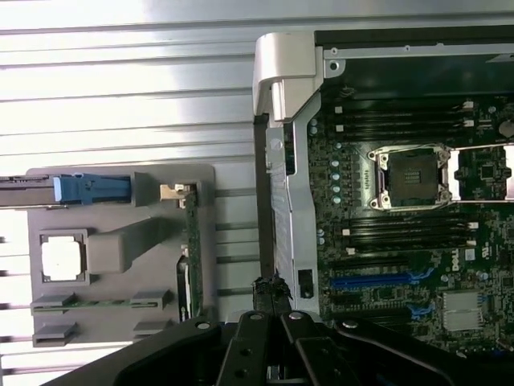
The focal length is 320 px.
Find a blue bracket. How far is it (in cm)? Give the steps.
Location: (86, 189)
Edge pixels: (92, 174), (92, 203)
Apparent size = 203 - 174 = 29 px
True size: about 2.3 cm
Distance = focal length * true size / apparent size = 320 * 2.3 / 29 = 25.4 cm
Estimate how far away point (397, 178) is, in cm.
36.2
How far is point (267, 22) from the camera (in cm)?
36.9
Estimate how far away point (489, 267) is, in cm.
37.1
